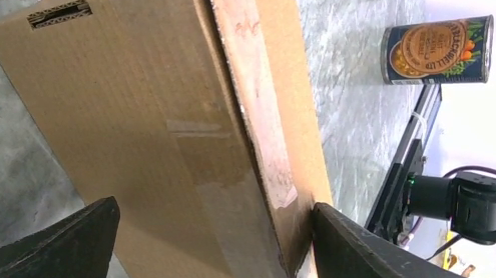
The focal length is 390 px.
Which side would I find the box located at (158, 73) on relative to my fingers, left or right?
A: left
B: right
A: left
Which side would I find the tin can on relative to my fingers, left or right?
A: left
B: right
B: right
